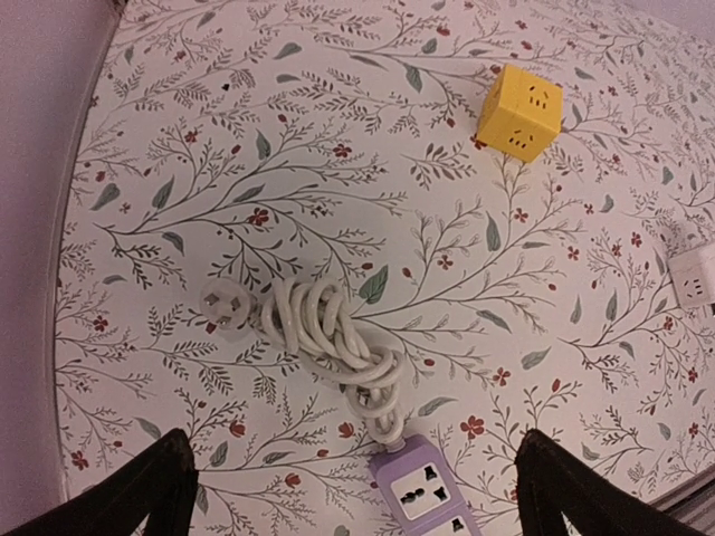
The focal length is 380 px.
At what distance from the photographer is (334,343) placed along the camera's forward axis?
0.823 ft

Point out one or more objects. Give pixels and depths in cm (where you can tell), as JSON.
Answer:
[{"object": "purple power strip", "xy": [431, 501], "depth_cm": 22.5}, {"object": "white coiled cord", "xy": [330, 342]}, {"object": "yellow cube socket", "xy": [518, 112], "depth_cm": 27.5}]

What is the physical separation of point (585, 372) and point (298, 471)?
25.5cm

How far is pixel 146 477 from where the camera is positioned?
6.8 centimetres

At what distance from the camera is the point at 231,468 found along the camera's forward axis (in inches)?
9.82

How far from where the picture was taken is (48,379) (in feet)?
0.82

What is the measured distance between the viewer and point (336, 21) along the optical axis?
14.10 inches

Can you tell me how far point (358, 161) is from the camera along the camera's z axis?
0.32 metres

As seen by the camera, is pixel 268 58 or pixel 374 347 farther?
pixel 268 58

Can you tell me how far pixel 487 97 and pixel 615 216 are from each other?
17.7cm

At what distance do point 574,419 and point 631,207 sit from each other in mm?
228

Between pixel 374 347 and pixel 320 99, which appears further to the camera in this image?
pixel 320 99

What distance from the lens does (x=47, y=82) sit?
277mm

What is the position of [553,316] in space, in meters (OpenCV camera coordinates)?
(0.171, 0.047, 0.295)

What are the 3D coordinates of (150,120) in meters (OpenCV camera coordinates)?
(-0.197, -0.138, 0.315)

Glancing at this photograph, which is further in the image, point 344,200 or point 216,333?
point 344,200

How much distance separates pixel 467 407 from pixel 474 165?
0.21 m

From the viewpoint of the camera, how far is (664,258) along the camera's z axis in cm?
31.9
